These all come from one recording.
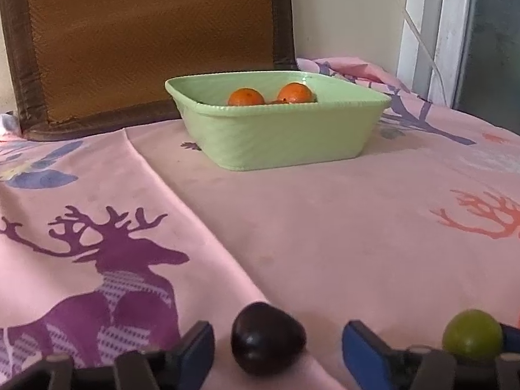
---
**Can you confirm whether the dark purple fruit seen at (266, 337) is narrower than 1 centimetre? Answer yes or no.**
No

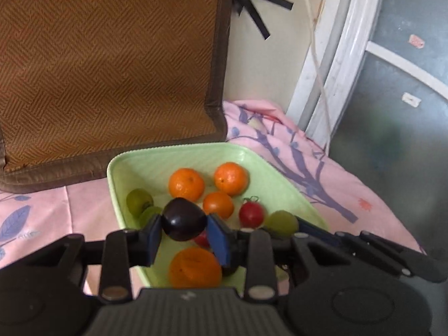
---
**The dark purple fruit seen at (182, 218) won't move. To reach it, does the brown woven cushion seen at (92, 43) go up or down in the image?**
Down

